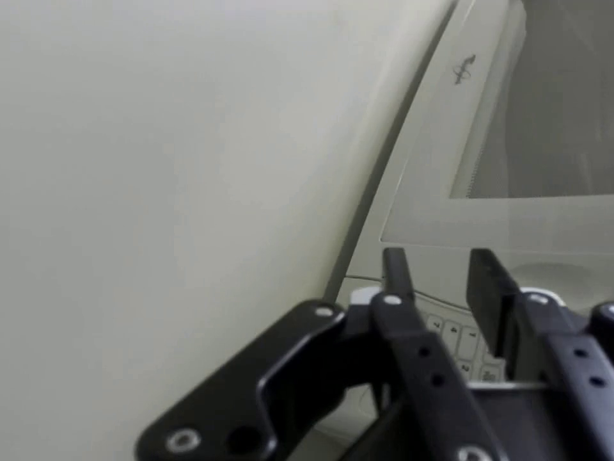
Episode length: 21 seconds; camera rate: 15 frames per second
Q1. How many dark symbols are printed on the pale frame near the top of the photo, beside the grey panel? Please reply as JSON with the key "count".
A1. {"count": 1}

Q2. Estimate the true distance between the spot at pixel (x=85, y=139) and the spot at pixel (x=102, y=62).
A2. About 3.8 cm

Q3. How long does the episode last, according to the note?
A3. The episode lasts 21 seconds.

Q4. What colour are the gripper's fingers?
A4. The gripper's fingers are black.

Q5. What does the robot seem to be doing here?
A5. It seems to be reaching its gripper toward a pale device with keys, though the exact task isn't clear.

